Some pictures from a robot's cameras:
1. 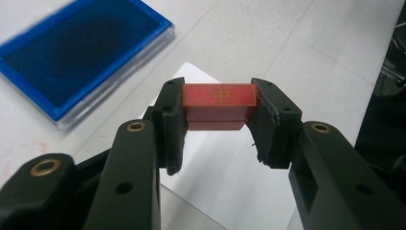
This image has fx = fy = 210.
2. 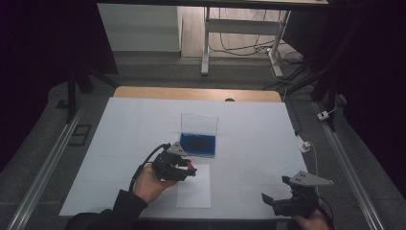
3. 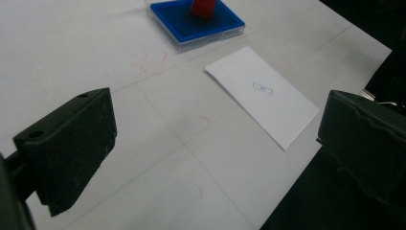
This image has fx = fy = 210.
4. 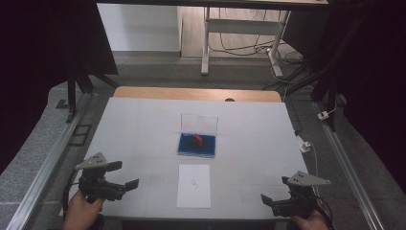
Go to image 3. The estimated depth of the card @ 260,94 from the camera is 11.3 in.
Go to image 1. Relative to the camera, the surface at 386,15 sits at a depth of 10.7 in.
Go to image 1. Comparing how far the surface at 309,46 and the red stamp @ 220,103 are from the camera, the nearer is the red stamp @ 220,103.
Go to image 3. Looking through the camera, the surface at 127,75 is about 9.5 in away.
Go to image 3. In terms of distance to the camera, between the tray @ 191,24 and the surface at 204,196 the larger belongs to the tray @ 191,24.
